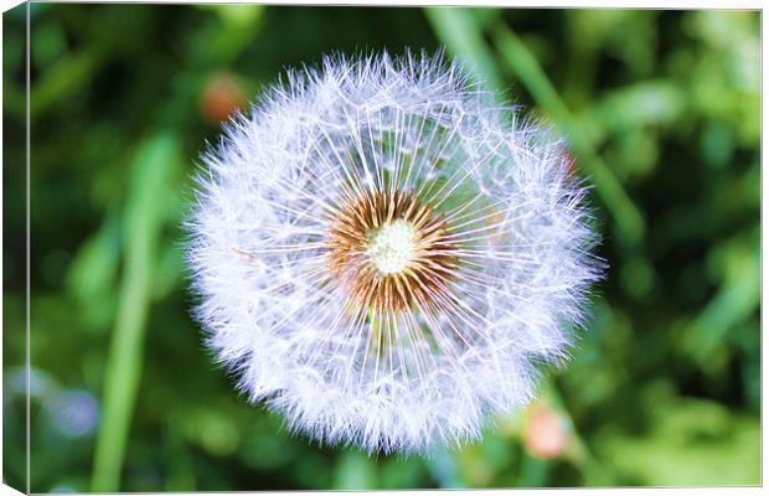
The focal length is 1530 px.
Estimate the brown center of dandelion's real width, not how big it looks in the image. Tell me briefly.
For the brown center of dandelion, the width is 1.4cm.
